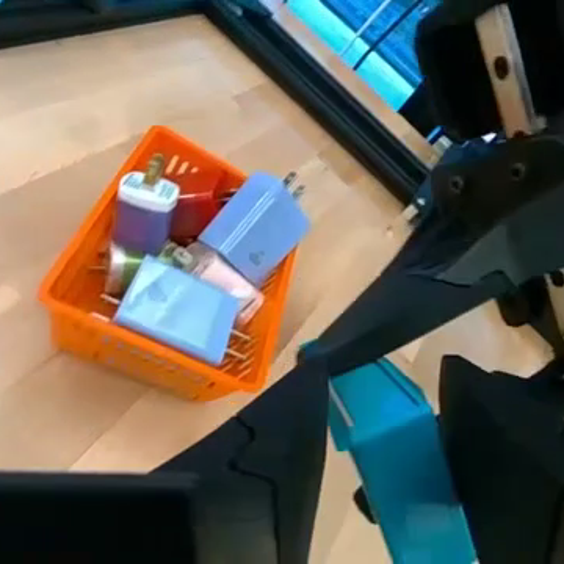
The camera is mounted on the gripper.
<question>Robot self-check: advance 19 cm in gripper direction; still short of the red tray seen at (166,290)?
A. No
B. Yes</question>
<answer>A.</answer>
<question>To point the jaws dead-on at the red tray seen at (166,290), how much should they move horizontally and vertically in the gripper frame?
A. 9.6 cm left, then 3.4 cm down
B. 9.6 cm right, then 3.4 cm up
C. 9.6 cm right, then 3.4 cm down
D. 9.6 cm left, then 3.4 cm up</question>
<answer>A.</answer>
